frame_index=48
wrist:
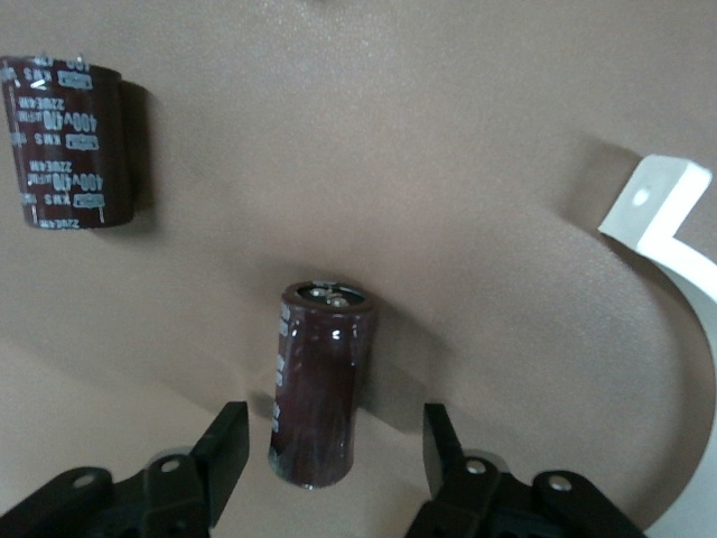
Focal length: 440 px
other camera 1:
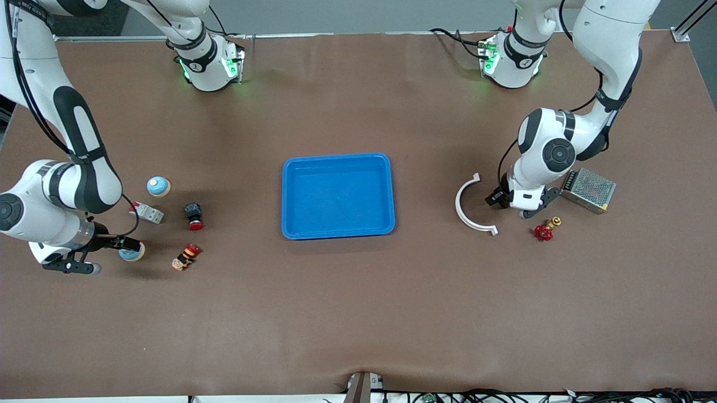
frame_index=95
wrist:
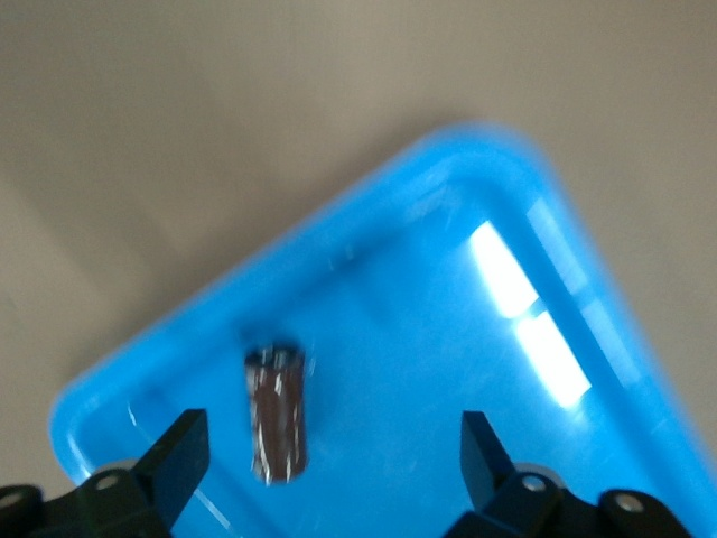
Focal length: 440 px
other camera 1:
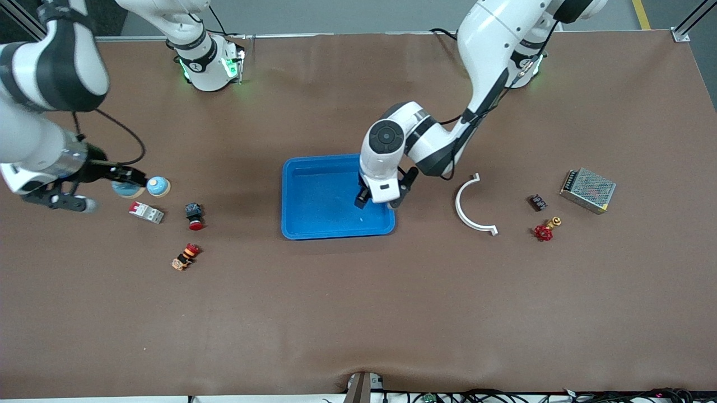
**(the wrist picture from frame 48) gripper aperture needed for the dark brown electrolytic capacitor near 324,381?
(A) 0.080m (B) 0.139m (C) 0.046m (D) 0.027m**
(D) 0.027m

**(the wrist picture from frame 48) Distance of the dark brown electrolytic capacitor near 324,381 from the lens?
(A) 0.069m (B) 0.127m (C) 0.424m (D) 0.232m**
(B) 0.127m

